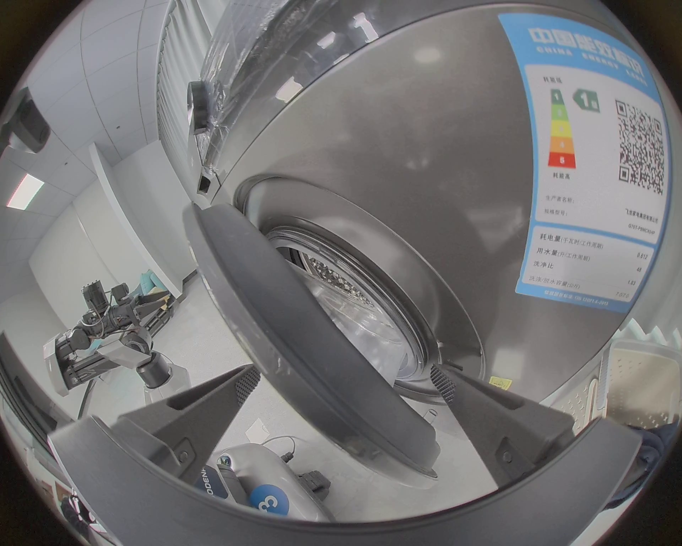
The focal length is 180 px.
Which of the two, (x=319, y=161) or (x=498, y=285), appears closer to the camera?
(x=498, y=285)

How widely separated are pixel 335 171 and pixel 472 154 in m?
0.066

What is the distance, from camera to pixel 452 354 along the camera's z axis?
0.470 ft

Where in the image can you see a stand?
[107, 342]

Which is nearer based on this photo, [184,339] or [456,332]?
[456,332]

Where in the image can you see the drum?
(356, 314)

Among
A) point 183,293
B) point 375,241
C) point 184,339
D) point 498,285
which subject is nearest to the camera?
point 498,285

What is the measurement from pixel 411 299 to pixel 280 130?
0.480 ft

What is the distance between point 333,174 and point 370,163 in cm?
2.5

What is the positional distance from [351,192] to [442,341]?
0.457ft

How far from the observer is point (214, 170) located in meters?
0.196

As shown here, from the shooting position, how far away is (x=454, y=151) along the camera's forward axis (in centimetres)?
5.1

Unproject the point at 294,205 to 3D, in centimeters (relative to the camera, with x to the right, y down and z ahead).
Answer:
(-3.9, -5.7, 14.7)

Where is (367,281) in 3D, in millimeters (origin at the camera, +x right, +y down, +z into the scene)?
(22, 7, 153)

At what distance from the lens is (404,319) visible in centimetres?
15.5

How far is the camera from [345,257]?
0.154 m

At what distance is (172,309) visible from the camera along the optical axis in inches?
76.23

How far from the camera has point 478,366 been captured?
12.0cm

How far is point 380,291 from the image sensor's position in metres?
0.153
